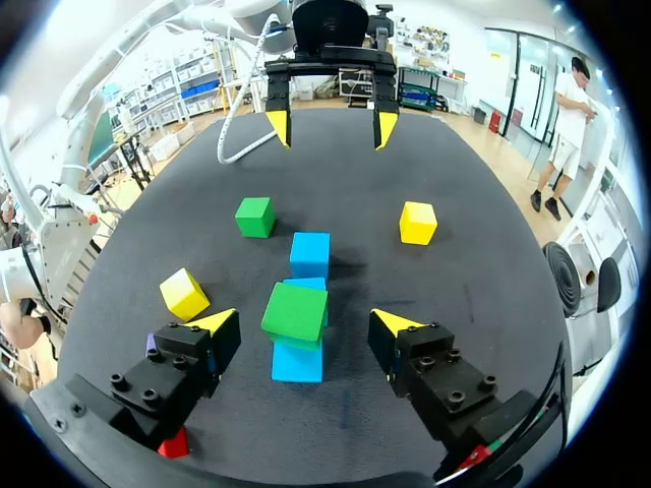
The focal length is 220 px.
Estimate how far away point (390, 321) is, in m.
0.089
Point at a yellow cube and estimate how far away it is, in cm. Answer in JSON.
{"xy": [419, 223], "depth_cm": 18.4}
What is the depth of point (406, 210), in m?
0.196
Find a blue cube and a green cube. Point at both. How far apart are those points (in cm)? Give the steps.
Blue cube: pixel (310, 246), depth ≈ 17.1 cm
Green cube: pixel (254, 216), depth ≈ 20.1 cm
Offset across the image ≈ 6.0 cm
Depth offset = 20.1 - 17.1 = 3.0 cm
Total distance = sqrt(offset across the image^2 + depth offset^2) = sqrt(6.0^2 + 3.0^2) = 6.7 cm
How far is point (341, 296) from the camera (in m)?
0.172
